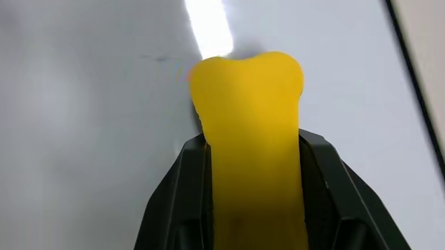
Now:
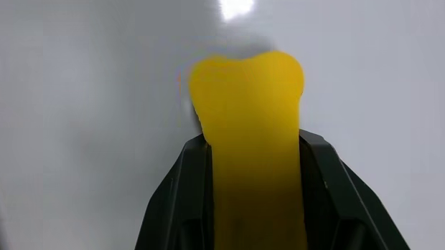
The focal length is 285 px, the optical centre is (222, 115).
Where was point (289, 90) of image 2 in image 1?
moved
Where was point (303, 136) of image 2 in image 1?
on the gripper
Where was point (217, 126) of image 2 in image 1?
moved
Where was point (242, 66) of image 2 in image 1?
moved
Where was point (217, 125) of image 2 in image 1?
moved
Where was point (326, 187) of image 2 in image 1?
on the gripper
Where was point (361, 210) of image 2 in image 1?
on the gripper
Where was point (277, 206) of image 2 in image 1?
moved
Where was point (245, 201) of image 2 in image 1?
moved
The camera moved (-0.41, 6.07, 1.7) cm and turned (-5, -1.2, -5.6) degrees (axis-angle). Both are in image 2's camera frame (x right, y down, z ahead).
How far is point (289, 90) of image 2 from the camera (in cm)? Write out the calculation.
In image 1: it moved, so can't triangulate
Depth ≈ 8.3 cm
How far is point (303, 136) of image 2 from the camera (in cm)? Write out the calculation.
In image 1: it moves with the camera, so can't triangulate
Depth ≈ 8.5 cm
